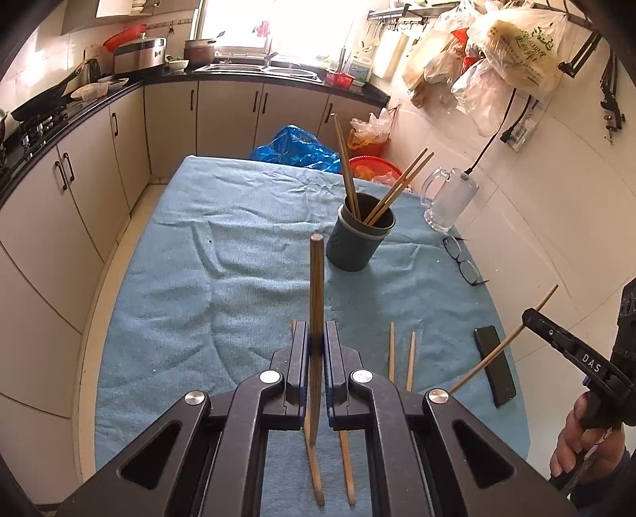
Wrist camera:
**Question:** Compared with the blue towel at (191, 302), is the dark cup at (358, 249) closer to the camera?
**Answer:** nope

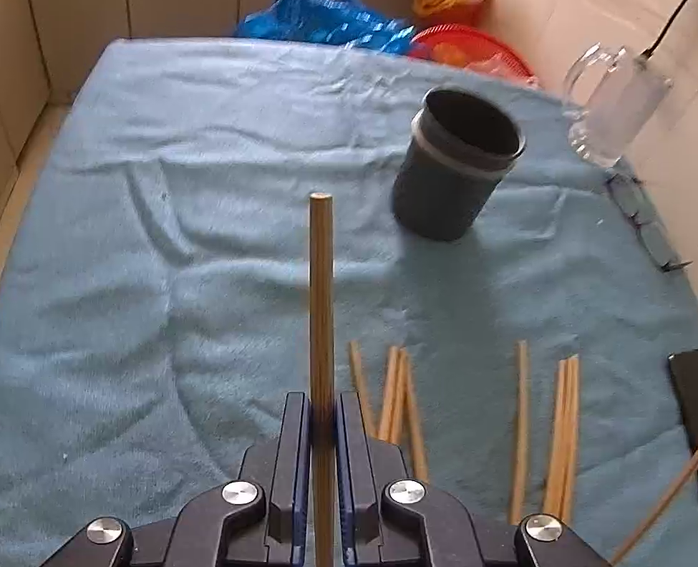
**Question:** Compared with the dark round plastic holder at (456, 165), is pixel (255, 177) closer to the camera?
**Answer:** nope

